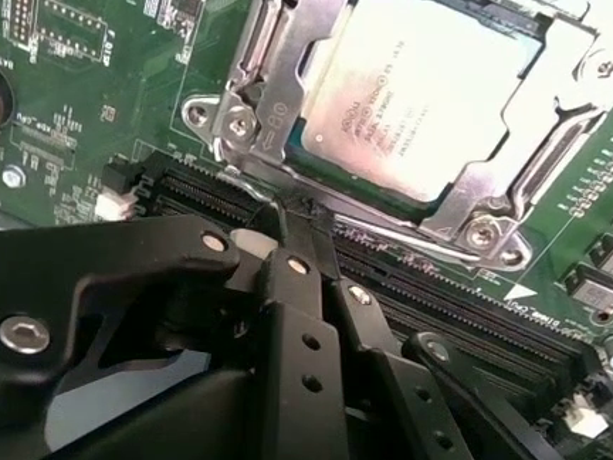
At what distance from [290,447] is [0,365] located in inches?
1.39

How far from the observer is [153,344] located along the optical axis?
10.2cm

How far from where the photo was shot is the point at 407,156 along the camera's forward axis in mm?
142

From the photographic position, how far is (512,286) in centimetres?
16.4

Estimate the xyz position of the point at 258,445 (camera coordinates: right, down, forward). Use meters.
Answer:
(-0.006, 0.026, 0.067)

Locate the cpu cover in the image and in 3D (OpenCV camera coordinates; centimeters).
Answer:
(271, 48), at (-0.8, -4.3, 13.6)

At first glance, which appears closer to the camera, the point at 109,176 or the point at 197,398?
the point at 197,398

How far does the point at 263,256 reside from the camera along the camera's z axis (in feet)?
0.41

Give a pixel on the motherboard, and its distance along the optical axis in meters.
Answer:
(58, 6), 0.145 meters

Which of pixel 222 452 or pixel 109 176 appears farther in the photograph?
pixel 109 176

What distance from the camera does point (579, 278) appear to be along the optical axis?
0.15 meters

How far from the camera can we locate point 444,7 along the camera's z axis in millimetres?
124

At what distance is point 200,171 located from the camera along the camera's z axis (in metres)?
0.16

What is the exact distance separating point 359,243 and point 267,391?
9.4 cm

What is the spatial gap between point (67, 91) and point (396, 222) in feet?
0.33

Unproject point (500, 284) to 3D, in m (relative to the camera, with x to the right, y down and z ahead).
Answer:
(0.055, 0.016, 0.165)

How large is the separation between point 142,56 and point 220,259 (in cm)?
7.2

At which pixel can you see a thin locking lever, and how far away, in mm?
(548, 162), 139 mm

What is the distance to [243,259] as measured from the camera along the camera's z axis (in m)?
0.12

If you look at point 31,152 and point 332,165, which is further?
point 31,152
